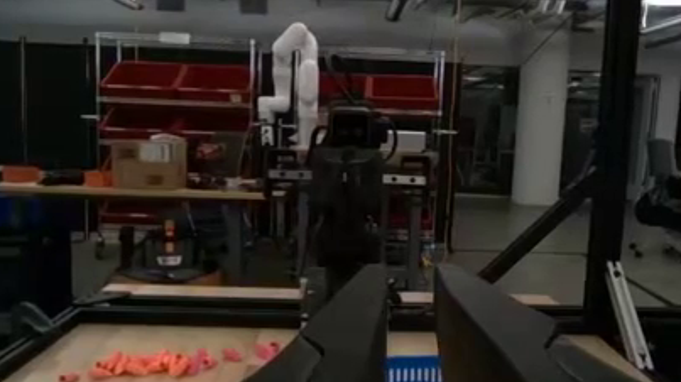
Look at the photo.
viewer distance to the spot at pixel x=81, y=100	4.52 meters.
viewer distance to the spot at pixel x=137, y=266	2.64 meters.
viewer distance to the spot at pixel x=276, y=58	2.45 meters.
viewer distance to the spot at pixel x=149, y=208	3.10 meters.
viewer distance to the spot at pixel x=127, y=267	2.66 meters.
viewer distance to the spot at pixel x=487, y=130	5.03 meters.
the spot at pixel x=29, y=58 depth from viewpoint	4.53 meters.
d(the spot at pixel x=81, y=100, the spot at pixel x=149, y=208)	1.93 meters.
